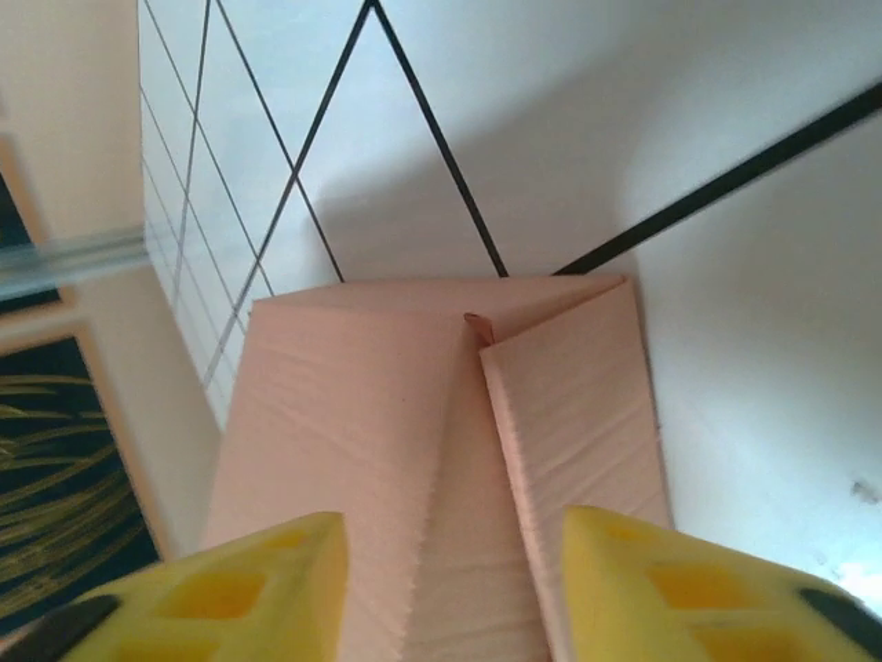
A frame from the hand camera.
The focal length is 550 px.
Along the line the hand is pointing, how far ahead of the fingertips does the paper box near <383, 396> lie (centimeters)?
3.4 cm more.

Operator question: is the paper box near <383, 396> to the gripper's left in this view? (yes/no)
Yes

